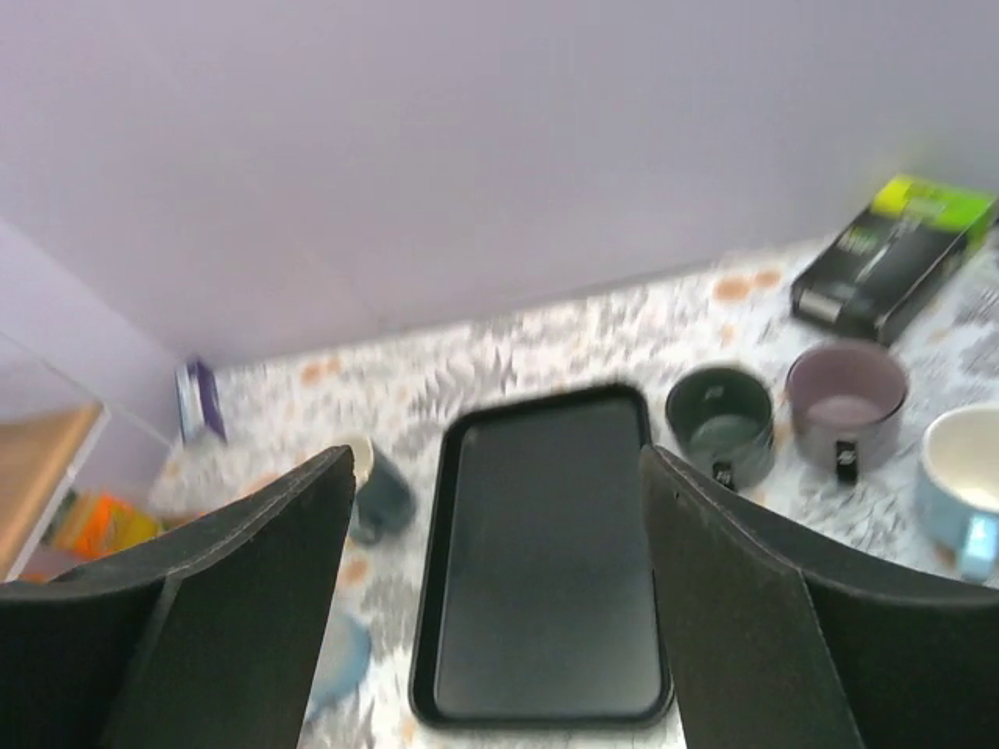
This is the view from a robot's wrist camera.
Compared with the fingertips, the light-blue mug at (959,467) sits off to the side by 13 inches right.
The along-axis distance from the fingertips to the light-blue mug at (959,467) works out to 6 inches.
